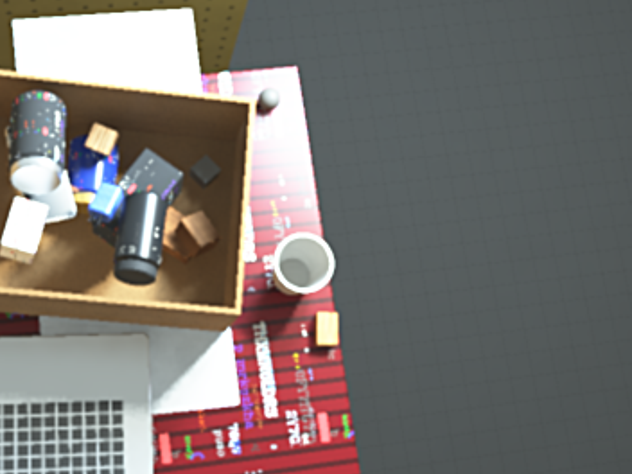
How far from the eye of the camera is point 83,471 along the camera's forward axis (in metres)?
1.362

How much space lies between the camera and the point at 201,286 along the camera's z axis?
146.7 centimetres

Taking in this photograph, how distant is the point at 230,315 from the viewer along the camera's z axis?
1.310 metres

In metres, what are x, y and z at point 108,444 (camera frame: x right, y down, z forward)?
(-0.293, 0.293, 1.377)

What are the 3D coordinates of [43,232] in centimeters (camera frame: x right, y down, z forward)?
(-40.0, -0.7, 143.8)

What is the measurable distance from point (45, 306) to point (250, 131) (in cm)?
36.6

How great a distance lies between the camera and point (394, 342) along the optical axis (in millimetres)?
2415

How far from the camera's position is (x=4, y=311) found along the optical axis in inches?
54.88

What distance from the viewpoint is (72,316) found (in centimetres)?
140.5

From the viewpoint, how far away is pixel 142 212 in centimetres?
129.1

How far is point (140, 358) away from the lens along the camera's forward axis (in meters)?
1.415

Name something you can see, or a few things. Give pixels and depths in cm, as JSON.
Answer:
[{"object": "laptop", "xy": [24, 467], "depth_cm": 134.6}, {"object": "block", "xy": [198, 234], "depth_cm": 141.4}, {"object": "plug", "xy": [105, 203], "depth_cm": 132.2}]
